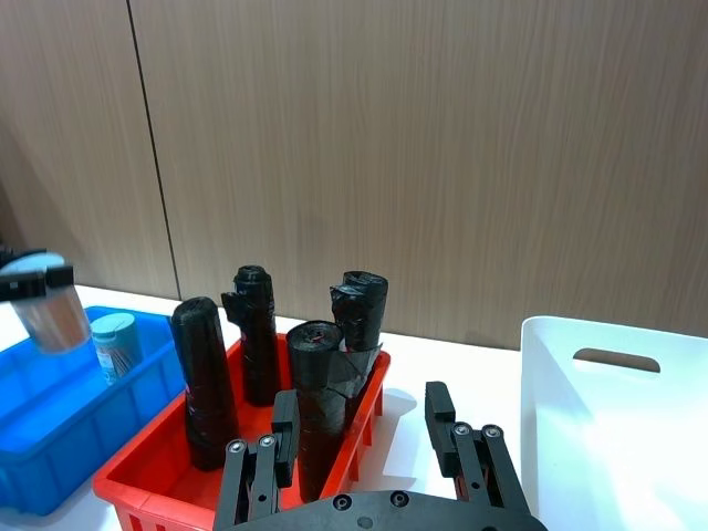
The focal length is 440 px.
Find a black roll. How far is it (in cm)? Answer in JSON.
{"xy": [210, 419], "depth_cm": 38.7}
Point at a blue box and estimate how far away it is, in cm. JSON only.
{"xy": [64, 404], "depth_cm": 50.0}
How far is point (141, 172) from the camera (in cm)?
68.4
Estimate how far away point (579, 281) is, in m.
0.538
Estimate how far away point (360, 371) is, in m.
0.332
